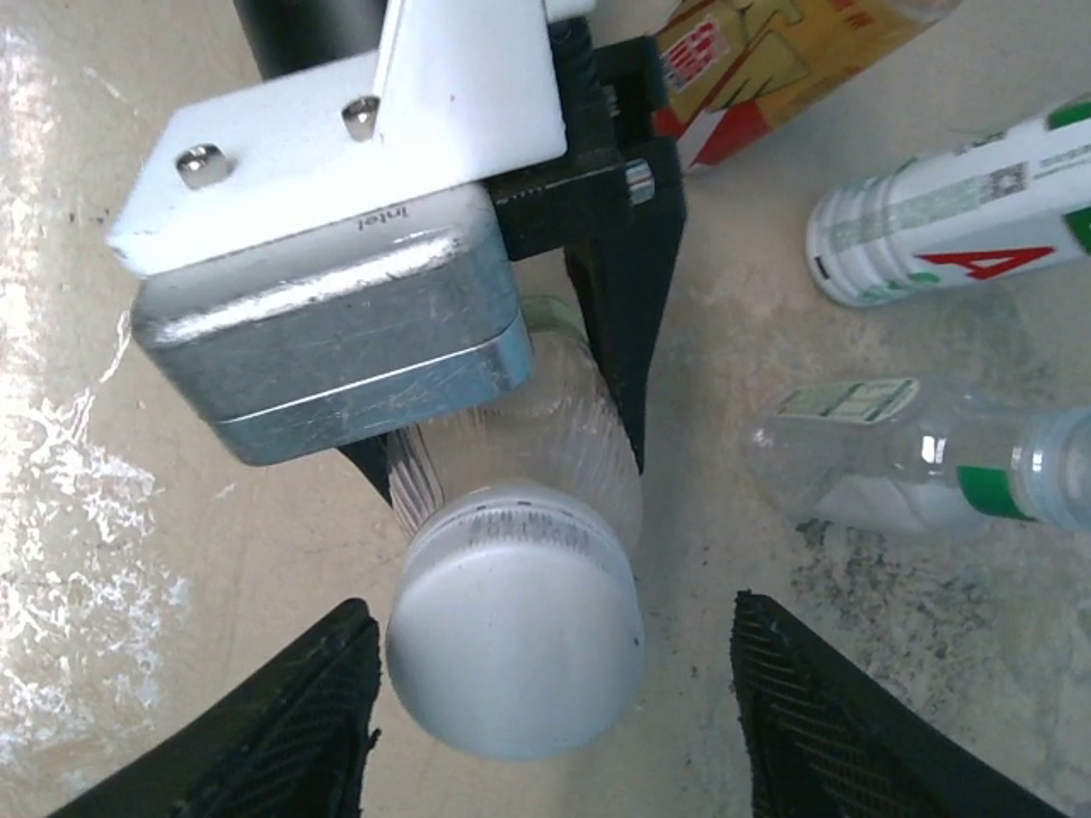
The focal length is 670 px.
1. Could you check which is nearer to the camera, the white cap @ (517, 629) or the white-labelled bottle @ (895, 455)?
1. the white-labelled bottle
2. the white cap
2
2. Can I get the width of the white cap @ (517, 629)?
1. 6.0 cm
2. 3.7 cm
2
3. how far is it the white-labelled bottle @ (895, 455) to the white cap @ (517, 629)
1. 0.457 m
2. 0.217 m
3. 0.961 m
2
